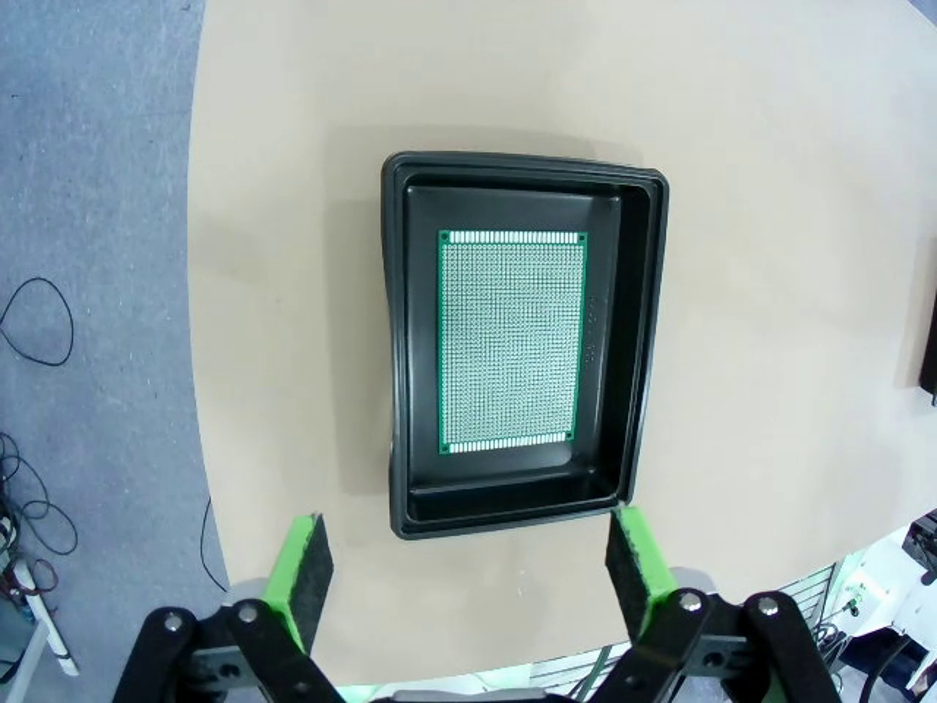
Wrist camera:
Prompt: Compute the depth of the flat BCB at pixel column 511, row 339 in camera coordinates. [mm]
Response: 272 millimeters.

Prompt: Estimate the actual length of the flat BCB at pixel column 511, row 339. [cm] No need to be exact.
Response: 12 centimeters.

